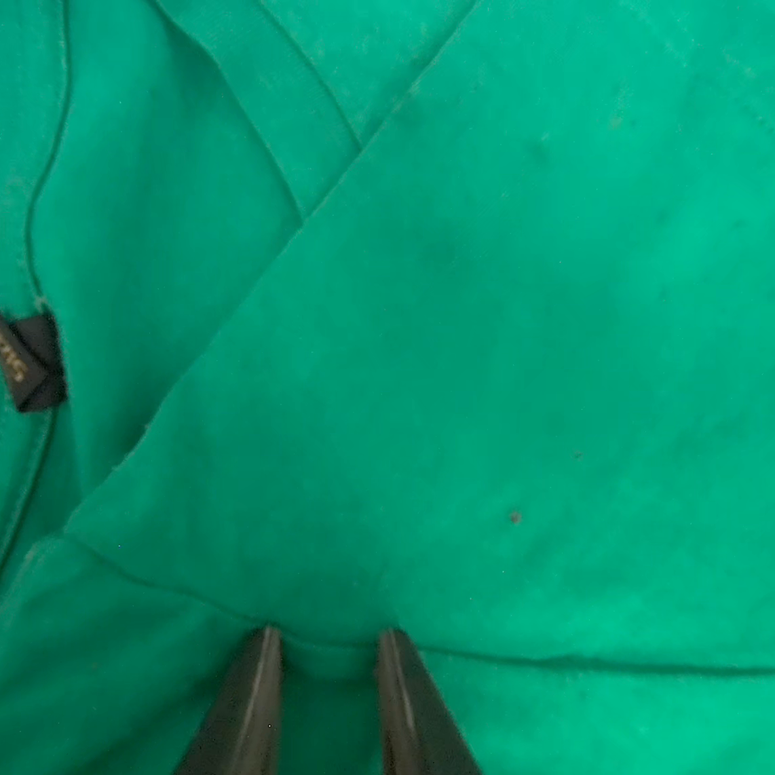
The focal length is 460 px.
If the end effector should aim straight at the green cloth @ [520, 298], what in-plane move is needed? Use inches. 1.6 to the right, 2.4 up
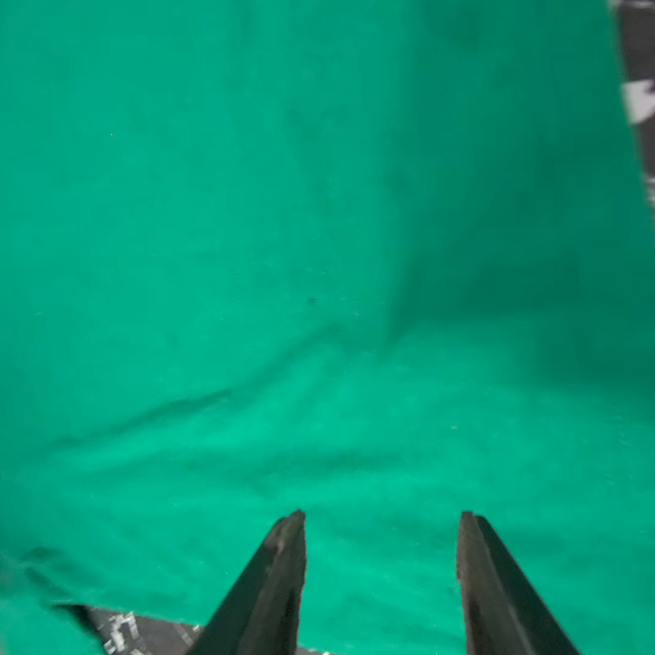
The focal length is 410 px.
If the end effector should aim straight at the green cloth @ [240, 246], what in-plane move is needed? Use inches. 2.2 to the left, 1.5 up
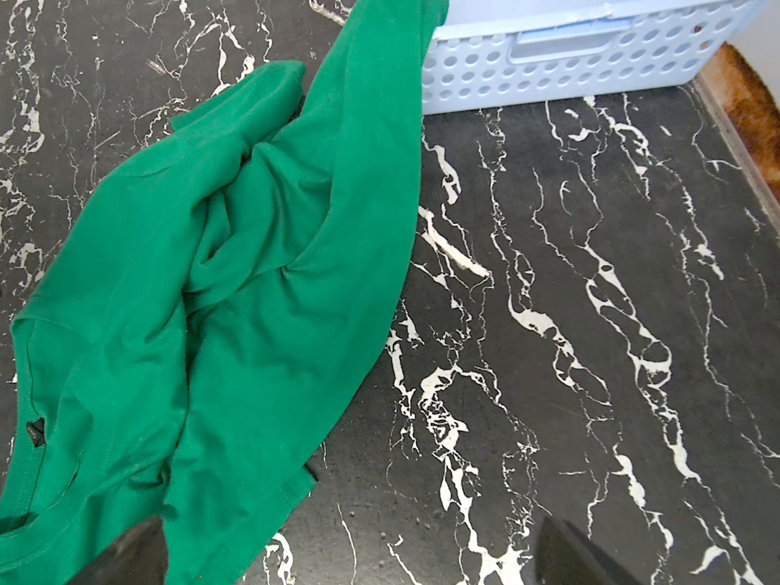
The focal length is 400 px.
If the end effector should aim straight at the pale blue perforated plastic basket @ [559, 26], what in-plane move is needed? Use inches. 5.2 to the right, 5.1 up
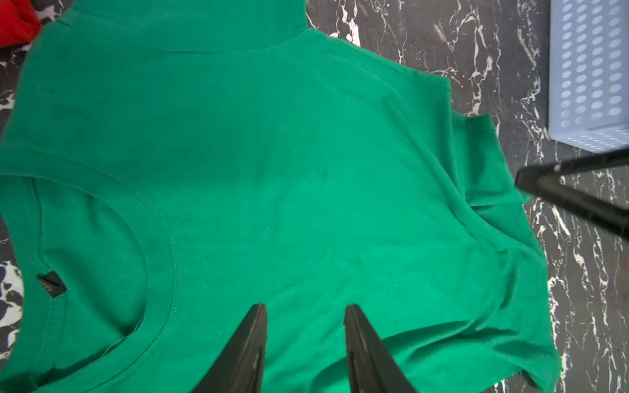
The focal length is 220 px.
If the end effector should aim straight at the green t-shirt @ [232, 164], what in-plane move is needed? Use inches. 2.7 to the left, 0.7 up
